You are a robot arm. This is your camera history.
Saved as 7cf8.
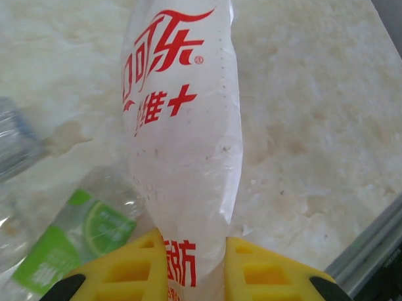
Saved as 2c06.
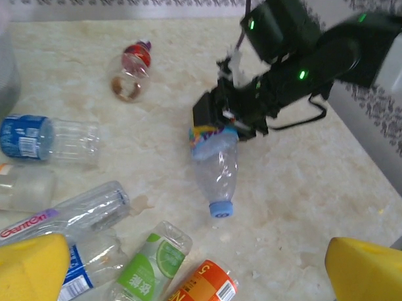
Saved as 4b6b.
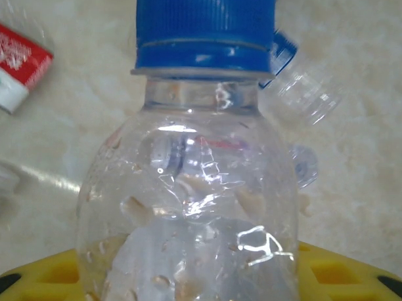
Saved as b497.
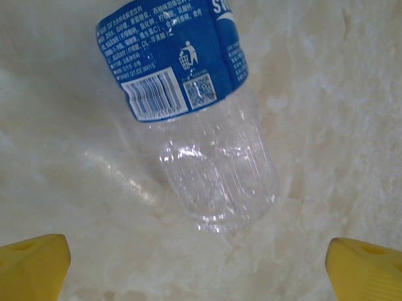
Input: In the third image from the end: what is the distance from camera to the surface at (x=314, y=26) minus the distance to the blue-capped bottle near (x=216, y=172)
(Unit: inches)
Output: about -2.8 inches
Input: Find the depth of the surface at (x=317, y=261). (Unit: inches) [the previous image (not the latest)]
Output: about 2.8 inches
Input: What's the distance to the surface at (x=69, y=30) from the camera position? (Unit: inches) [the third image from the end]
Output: about 20.6 inches
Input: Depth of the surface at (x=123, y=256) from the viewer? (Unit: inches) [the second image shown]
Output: about 12.4 inches
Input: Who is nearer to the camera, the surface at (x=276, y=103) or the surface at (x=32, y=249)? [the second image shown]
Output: the surface at (x=32, y=249)
